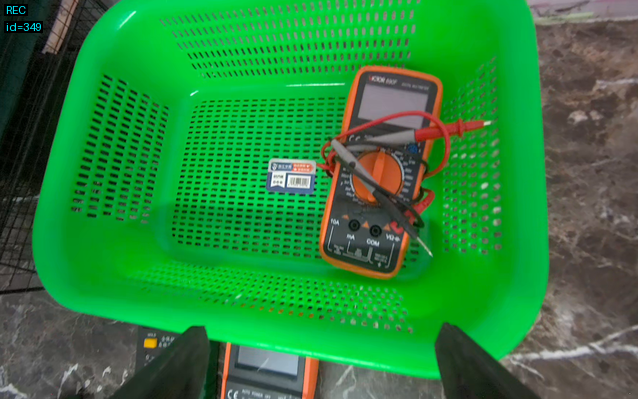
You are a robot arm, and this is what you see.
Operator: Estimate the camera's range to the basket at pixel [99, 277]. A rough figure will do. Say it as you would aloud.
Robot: twenty-one centimetres
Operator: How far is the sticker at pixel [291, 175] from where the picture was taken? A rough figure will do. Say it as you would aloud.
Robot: twenty-seven centimetres
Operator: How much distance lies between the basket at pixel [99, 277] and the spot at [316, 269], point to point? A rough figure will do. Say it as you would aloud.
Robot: nineteen centimetres
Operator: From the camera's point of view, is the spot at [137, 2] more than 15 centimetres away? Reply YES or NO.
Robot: YES
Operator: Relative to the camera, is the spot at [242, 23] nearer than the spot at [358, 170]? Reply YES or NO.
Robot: NO
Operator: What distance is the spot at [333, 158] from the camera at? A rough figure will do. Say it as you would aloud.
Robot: twenty-two centimetres
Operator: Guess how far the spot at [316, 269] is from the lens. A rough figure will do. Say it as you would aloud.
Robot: twenty-five centimetres
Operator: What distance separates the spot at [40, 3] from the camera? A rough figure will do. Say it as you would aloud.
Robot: twenty-five centimetres
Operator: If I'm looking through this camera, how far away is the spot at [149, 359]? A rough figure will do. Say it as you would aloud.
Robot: twenty-four centimetres
